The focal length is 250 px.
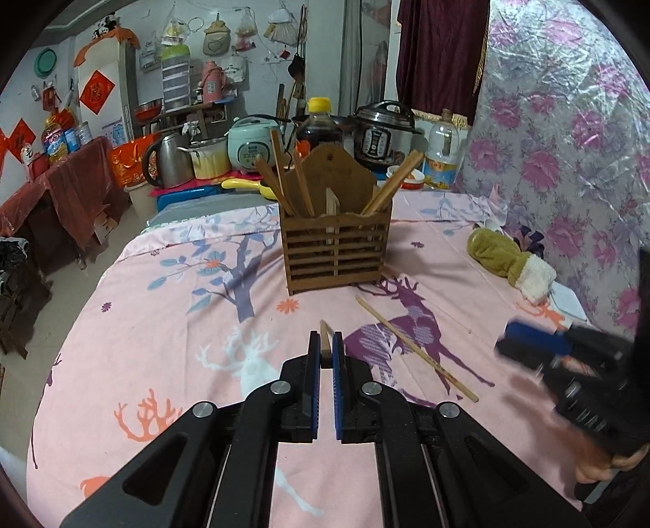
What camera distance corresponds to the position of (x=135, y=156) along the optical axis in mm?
1283

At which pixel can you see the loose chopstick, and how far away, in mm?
(414, 347), 282 mm

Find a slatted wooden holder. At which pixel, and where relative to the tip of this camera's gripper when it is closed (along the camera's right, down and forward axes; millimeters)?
[335, 248], offset (13, -72, 201)

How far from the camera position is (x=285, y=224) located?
0.30 meters

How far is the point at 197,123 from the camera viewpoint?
1.49m

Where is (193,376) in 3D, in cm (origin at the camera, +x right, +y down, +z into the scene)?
(-15.2, 11.4, 24.0)

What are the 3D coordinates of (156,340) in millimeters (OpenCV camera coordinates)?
(-229, 87, 272)

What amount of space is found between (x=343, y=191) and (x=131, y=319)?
38.2cm

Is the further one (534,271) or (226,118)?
(226,118)

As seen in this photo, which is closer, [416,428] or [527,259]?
[416,428]

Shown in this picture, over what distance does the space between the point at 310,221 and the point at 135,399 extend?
12.22 inches

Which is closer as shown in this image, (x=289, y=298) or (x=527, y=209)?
(x=289, y=298)

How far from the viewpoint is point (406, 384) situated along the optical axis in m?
0.25

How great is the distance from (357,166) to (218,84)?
1.92m

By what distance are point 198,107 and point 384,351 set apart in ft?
6.94

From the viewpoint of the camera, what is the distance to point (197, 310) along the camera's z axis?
31.9 centimetres

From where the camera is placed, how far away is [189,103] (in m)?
1.43

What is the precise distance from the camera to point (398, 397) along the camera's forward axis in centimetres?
7.4

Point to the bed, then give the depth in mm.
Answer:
(163,325), 293 mm

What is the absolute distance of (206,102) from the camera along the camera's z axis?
56.79 inches
